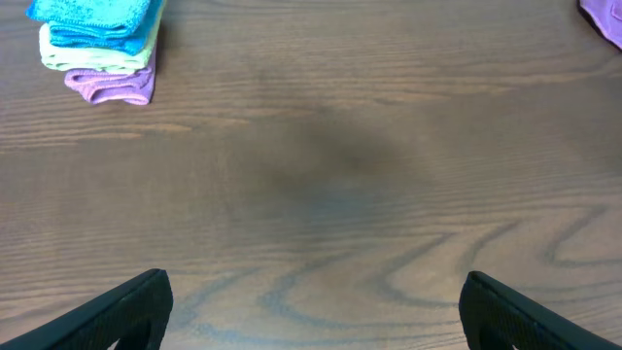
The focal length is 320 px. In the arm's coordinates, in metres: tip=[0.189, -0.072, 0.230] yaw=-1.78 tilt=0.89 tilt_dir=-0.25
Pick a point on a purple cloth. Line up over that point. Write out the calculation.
Purple cloth: pixel (102, 87)
Going straight down, the gripper lands at: (300, 310)
Offset right in the picture ≈ -0.246 m
Offset up in the picture ≈ 0.245 m
Picture right, in the arm's axes = (cos(yaw), sin(yaw)) = (cos(-1.78), sin(-1.78)) = (-0.208, -0.978)
Picture up, in the arm's axes = (-sin(yaw), cos(yaw)) = (0.978, -0.208)
Move = offset right × picture right + offset up × picture up = -0.246 × (-0.208, -0.978) + 0.245 × (0.978, -0.208) = (0.291, 0.190) m
New position = tip + move = (0.189, -0.072) + (0.291, 0.190) = (0.480, 0.118) m
Length of the move = √(0.291² + 0.190²) = 0.348 m
Lined up to begin with (within 0.02 m)? 0.348 ≥ 0.02, so no
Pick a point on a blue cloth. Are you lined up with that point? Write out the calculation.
Blue cloth: pixel (91, 23)
Going straight down, the gripper lands at: (300, 310)
Offset right in the picture ≈ -0.234 m
Offset up in the picture ≈ 0.279 m
Picture right, in the arm's axes = (cos(yaw), sin(yaw)) = (cos(-1.78), sin(-1.78)) = (-0.208, -0.978)
Picture up, in the arm's axes = (-sin(yaw), cos(yaw)) = (0.978, -0.208)
Move = offset right × picture right + offset up × picture up = -0.234 × (-0.208, -0.978) + 0.279 × (0.978, -0.208) = (0.322, 0.171) m
New position = tip + move = (0.189, -0.072) + (0.322, 0.171) = (0.511, 0.099) m
Length of the move = √(0.322² + 0.171²) = 0.365 m
Lined up (within 0.02 m)? 0.365 ≥ 0.02, so no
